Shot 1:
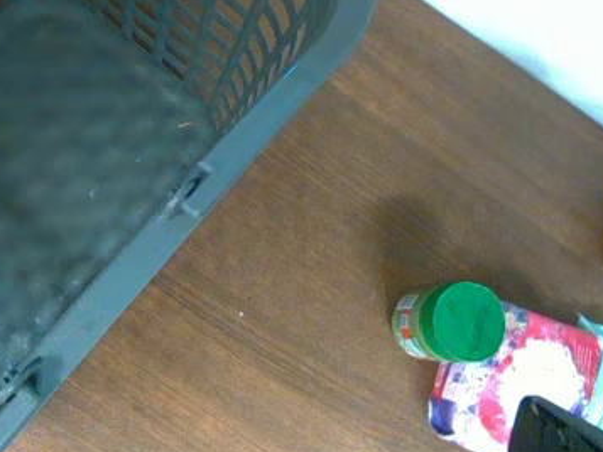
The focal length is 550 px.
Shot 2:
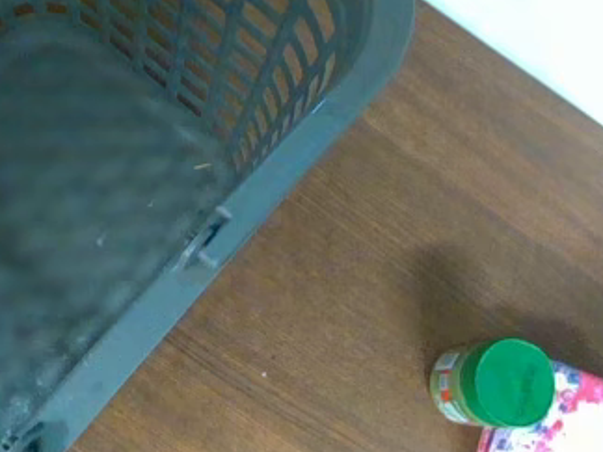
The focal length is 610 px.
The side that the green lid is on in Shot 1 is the right.
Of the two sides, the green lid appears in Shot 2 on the right.
